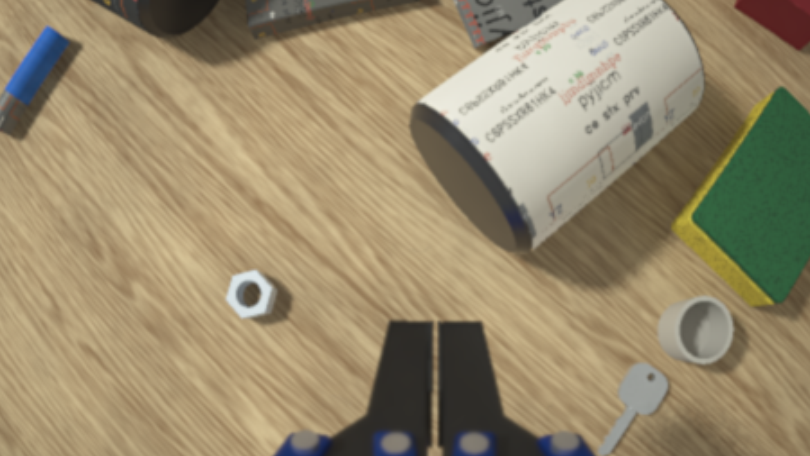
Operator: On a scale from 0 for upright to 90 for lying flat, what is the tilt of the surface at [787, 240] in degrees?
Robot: approximately 90 degrees
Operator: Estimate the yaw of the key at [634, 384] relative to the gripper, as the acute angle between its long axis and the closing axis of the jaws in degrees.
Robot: approximately 55 degrees
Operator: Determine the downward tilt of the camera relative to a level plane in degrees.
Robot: approximately 79 degrees
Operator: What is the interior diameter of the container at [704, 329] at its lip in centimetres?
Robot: approximately 2.6 centimeters
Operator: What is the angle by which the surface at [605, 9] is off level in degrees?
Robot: approximately 24 degrees
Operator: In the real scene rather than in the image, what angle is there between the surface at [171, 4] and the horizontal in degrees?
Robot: approximately 90 degrees
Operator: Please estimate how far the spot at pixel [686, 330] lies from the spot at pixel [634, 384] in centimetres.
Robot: approximately 3.6 centimeters
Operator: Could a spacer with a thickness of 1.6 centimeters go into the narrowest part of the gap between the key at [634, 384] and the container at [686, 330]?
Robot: nope
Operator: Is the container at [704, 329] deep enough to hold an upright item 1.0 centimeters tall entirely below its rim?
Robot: yep
